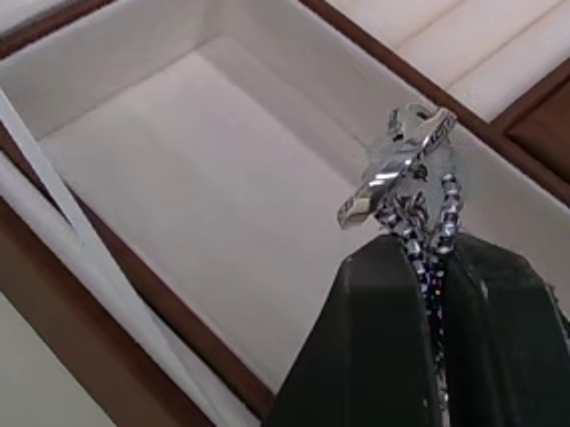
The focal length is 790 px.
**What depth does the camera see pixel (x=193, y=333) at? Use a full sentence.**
Measured from the camera, pixel (x=193, y=333) is 12 cm away.

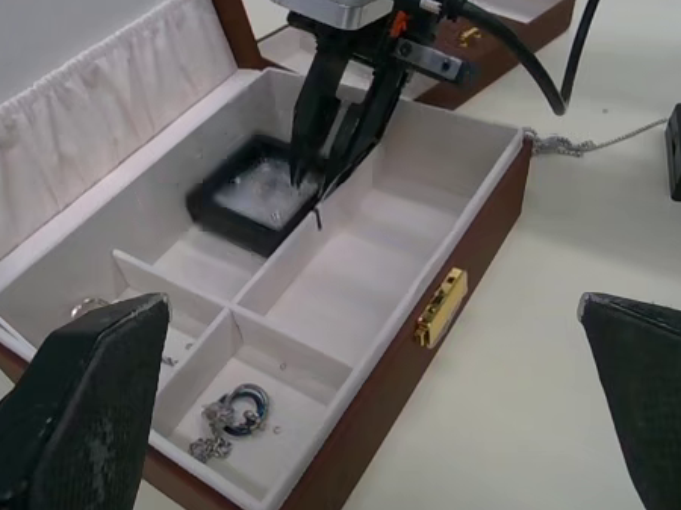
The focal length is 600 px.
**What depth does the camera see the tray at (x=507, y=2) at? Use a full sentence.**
Measured from the camera, the tray at (x=507, y=2) is 49 cm away.

